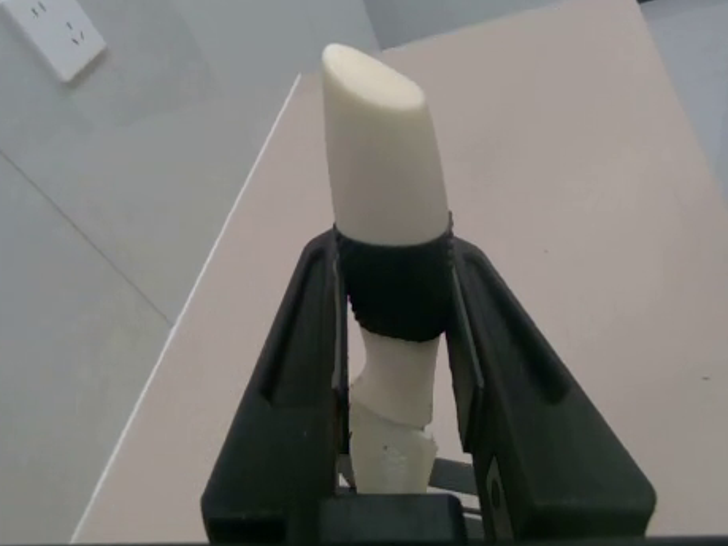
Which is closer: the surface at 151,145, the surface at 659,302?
the surface at 659,302

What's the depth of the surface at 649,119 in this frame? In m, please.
0.572 m

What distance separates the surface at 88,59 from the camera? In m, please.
0.513 m

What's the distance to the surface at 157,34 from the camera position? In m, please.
0.615 m

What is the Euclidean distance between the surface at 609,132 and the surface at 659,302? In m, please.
0.247 m

